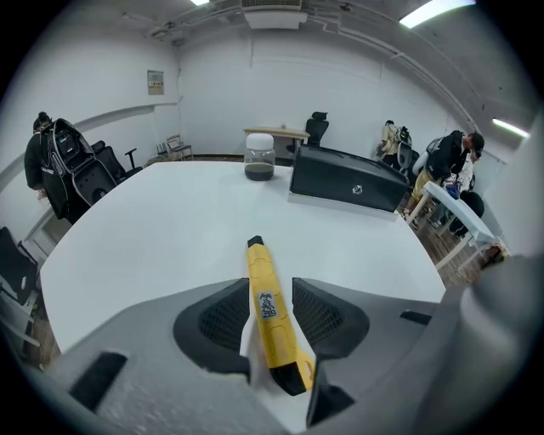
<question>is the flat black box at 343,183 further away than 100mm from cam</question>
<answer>Yep.</answer>
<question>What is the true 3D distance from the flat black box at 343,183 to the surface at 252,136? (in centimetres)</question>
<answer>22.3cm.</answer>
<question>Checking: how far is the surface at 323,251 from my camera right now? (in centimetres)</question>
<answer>17.4cm.</answer>
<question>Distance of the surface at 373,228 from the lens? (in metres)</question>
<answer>0.217m.</answer>
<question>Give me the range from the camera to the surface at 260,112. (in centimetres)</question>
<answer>224.5cm.</answer>
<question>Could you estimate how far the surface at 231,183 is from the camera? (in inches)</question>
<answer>12.1in.</answer>
